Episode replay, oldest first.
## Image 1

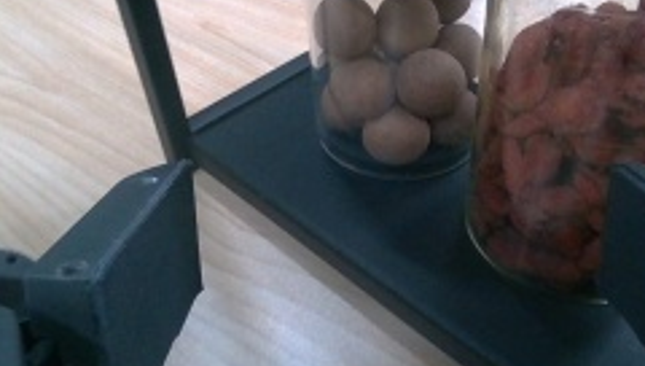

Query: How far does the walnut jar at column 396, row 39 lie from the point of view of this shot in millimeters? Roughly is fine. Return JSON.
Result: {"answer_mm": 215}
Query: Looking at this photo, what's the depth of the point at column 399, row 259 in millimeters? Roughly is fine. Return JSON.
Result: {"answer_mm": 229}
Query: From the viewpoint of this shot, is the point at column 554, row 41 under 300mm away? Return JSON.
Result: {"answer": true}
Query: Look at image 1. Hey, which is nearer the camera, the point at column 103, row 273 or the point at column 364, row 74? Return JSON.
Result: {"answer": "point at column 103, row 273"}
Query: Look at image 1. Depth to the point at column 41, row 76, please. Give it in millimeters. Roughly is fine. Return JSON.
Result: {"answer_mm": 379}
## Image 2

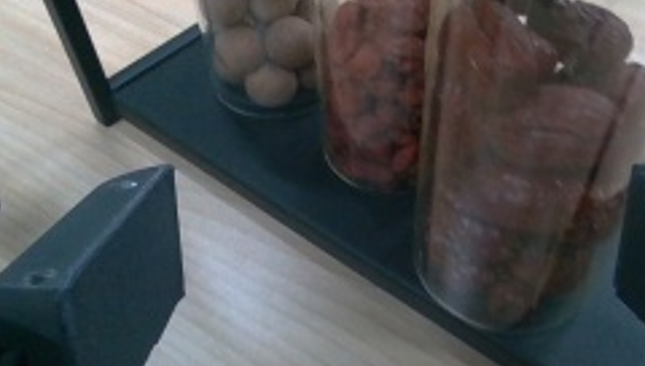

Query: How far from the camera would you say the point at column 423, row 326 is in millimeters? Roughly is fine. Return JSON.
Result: {"answer_mm": 226}
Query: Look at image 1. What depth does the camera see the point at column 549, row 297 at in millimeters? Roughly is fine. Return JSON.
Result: {"answer_mm": 208}
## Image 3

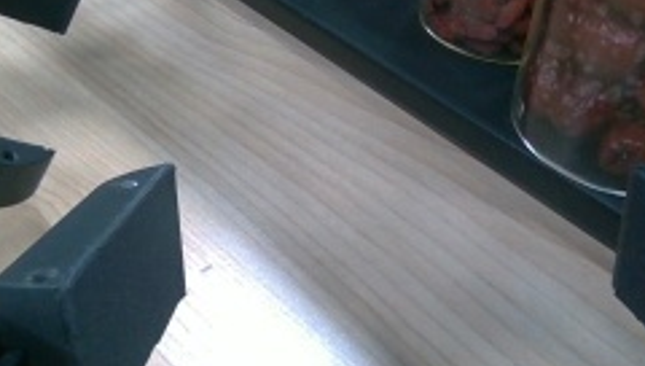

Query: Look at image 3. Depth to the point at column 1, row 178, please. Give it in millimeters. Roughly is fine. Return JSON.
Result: {"answer_mm": 195}
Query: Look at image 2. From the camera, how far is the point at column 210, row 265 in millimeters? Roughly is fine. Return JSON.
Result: {"answer_mm": 253}
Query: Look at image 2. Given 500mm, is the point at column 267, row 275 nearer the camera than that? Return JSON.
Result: {"answer": true}
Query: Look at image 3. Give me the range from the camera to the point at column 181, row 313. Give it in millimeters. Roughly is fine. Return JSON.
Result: {"answer_mm": 195}
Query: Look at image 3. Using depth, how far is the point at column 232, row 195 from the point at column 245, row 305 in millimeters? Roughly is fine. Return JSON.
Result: {"answer_mm": 53}
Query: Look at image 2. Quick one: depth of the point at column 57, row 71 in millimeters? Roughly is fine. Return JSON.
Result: {"answer_mm": 359}
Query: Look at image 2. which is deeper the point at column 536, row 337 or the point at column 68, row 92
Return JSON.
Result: {"answer": "point at column 68, row 92"}
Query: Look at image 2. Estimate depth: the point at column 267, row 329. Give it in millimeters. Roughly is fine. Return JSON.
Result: {"answer_mm": 230}
